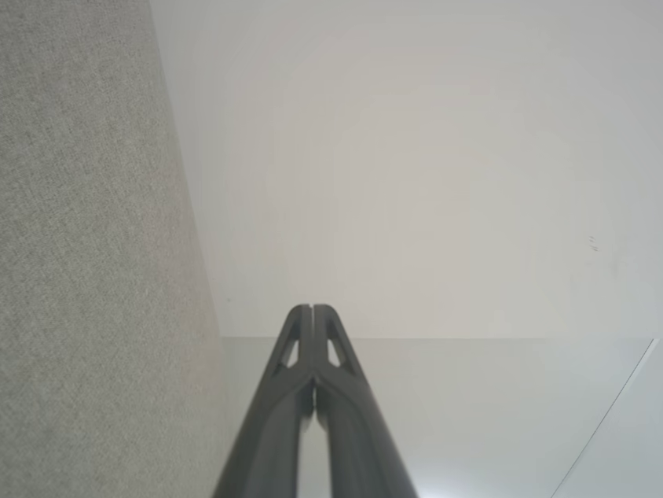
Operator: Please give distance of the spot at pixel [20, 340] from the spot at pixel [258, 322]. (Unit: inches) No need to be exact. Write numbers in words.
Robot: twenty-four inches
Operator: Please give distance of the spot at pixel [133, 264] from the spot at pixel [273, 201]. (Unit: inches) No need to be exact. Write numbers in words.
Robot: fifteen inches
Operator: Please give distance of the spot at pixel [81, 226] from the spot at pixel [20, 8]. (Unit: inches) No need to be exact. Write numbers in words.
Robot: four inches
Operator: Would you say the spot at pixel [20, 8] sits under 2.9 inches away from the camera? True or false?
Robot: false
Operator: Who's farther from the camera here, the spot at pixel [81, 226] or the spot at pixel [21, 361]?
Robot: the spot at pixel [81, 226]
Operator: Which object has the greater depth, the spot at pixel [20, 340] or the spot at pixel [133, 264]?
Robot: the spot at pixel [133, 264]
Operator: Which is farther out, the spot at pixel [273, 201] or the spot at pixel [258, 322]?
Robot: the spot at pixel [258, 322]
